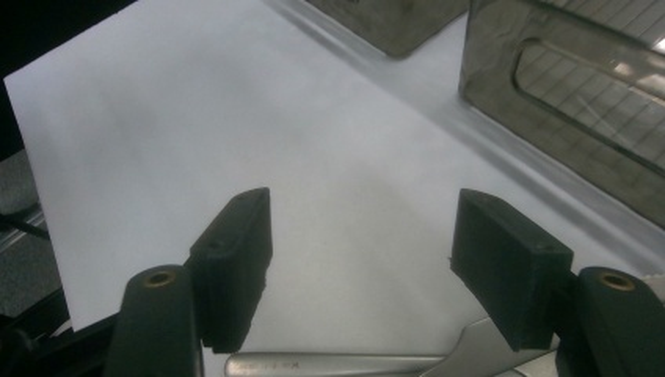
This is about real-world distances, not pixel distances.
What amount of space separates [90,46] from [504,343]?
419 mm

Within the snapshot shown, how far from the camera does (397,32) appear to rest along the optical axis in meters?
0.22

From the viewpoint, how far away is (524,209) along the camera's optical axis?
171mm

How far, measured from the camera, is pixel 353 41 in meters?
0.26

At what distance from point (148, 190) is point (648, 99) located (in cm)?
26.5

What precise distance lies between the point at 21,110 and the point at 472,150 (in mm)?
382

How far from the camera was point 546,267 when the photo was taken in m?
0.07

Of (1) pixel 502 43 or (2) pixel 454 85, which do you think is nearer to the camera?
(1) pixel 502 43

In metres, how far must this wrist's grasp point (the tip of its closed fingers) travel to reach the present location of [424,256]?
0.07

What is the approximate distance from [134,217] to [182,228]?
4.0 cm

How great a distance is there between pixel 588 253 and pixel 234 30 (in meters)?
0.30

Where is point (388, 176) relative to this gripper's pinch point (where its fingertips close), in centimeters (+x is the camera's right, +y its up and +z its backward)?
(2.3, 1.3, -8.4)

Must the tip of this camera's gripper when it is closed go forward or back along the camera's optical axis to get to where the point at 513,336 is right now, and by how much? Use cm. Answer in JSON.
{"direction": "back", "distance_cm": 3.9}

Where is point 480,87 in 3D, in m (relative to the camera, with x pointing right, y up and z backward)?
(0.082, 0.056, -0.187)

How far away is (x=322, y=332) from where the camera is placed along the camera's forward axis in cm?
16.4

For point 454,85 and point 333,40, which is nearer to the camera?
point 454,85

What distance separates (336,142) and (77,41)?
314 mm

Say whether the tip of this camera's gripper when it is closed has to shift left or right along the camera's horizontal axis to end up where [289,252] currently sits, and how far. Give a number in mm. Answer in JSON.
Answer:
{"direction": "left", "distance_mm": 32}

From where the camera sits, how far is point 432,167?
19.3cm

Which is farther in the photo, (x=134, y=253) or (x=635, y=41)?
(x=134, y=253)

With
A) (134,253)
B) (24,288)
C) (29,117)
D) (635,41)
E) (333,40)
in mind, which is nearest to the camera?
(635,41)

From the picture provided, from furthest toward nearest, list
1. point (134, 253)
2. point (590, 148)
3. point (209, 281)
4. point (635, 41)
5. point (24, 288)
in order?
point (24, 288)
point (134, 253)
point (590, 148)
point (635, 41)
point (209, 281)

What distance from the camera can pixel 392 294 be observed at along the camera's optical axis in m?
0.17

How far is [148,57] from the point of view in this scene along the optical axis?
0.30 metres

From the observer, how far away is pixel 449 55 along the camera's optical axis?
229mm

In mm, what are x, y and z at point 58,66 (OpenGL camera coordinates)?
(-265, 118, -328)

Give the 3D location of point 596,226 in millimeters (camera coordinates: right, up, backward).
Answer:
(125, -18, -159)
